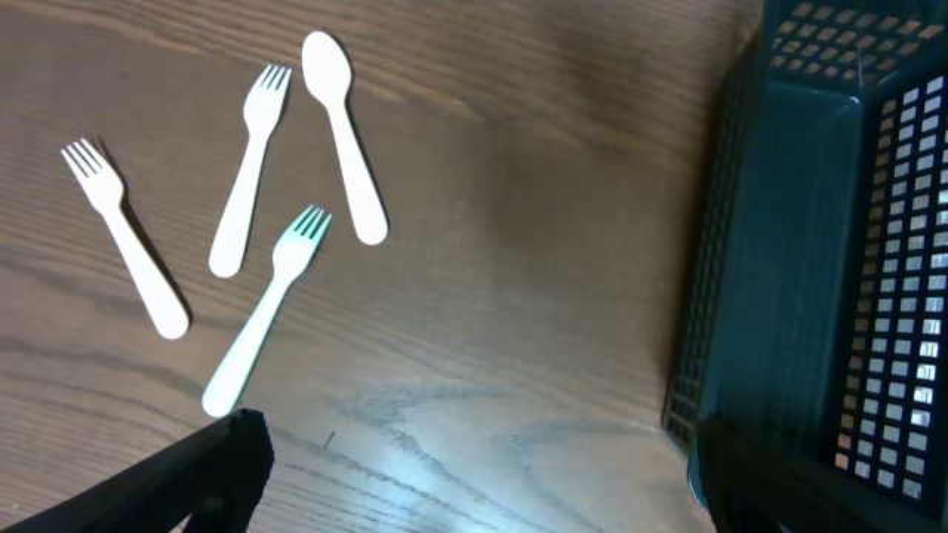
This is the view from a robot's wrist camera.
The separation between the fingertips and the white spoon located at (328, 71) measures 33 cm.
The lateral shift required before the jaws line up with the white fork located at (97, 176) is 28 cm left.
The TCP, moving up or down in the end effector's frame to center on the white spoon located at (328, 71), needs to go 5 cm up.
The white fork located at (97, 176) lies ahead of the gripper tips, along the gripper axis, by 27 cm.
